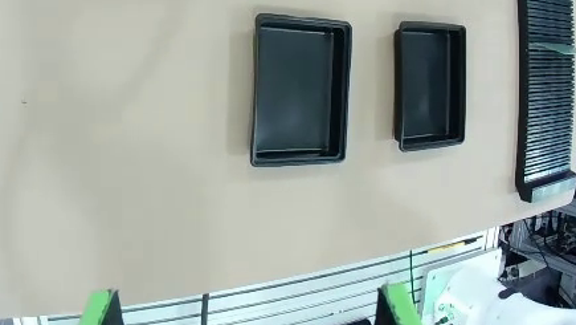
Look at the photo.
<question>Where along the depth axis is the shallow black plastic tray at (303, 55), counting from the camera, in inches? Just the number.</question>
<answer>24.7</answer>
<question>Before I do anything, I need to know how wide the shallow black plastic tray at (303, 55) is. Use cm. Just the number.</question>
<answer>12.7</answer>
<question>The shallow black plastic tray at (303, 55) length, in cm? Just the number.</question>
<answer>18.8</answer>
